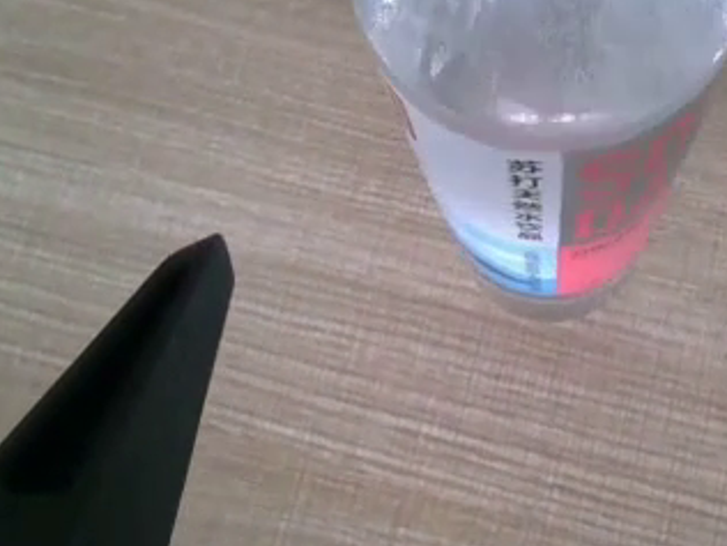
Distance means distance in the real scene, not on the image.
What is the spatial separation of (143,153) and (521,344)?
0.157m

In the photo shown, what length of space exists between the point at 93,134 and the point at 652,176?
238mm

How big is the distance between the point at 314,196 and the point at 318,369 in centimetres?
6.2

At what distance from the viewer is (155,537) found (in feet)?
0.308

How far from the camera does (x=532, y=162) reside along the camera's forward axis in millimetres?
104

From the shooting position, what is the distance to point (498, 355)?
246 millimetres

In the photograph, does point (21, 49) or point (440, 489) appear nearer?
point (440, 489)

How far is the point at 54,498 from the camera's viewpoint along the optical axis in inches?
3.09

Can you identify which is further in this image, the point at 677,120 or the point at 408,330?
the point at 408,330

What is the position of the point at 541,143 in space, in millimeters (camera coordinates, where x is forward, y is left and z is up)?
(99, -24, 17)

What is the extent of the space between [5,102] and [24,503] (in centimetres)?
27.2

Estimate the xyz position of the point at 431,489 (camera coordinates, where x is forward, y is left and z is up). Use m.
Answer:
(0.242, -0.022, -0.070)

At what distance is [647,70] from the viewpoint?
0.288 ft

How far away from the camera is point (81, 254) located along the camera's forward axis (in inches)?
11.39

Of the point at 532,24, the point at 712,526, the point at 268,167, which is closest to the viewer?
the point at 532,24

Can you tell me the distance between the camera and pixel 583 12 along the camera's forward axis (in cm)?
8.3

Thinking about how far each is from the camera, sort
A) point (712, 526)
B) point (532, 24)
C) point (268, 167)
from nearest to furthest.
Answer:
point (532, 24), point (712, 526), point (268, 167)

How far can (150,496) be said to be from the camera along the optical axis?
0.307ft

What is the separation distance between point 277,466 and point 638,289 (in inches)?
5.28

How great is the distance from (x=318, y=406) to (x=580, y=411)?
0.087 metres

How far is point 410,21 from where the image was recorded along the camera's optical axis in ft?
0.321

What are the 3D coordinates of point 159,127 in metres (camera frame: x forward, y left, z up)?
(0.294, 0.075, 0.054)

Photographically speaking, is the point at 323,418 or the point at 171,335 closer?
the point at 171,335
